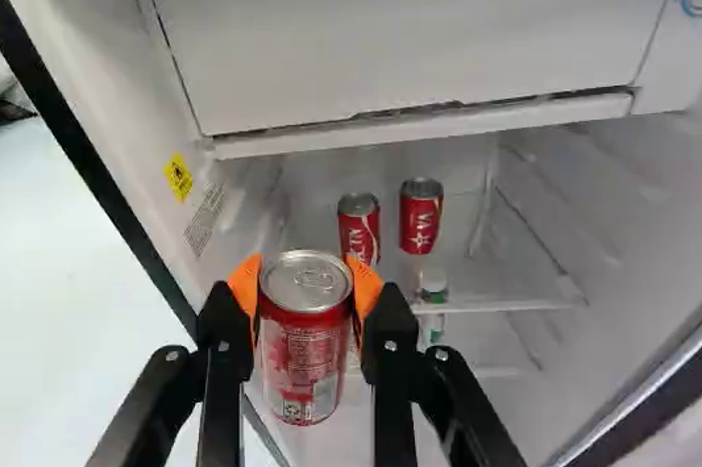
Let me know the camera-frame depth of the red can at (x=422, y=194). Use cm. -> 41.8
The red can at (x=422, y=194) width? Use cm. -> 5.3
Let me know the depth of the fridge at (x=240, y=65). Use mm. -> 225
